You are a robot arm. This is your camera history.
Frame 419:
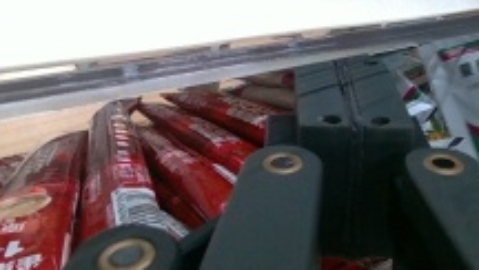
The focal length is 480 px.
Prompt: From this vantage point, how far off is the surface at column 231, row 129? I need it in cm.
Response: Approximately 20.1 cm.

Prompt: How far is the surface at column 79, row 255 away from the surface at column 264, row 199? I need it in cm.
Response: Estimated: 2.5 cm.

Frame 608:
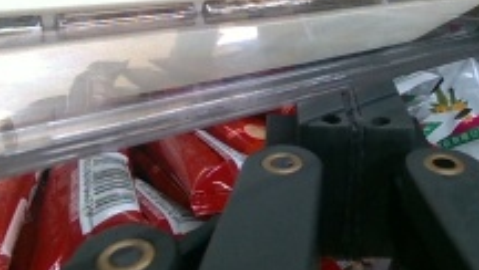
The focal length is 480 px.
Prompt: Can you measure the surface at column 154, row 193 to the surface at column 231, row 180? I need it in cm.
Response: Looks like 3.1 cm.

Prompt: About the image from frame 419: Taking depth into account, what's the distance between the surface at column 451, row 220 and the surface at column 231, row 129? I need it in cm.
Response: Estimated: 14.1 cm.

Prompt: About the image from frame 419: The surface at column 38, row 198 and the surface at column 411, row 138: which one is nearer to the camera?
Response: Looks like the surface at column 411, row 138.

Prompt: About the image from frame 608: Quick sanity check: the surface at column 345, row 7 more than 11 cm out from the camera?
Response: Yes.

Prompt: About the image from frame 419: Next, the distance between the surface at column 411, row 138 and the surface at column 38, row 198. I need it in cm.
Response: They're about 10.5 cm apart.

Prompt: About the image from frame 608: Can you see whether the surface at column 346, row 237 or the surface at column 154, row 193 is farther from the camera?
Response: The farther one is the surface at column 154, row 193.

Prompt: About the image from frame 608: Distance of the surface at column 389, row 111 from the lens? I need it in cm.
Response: About 9.1 cm from the camera.

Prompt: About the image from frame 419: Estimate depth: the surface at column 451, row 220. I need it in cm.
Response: 6.4 cm.

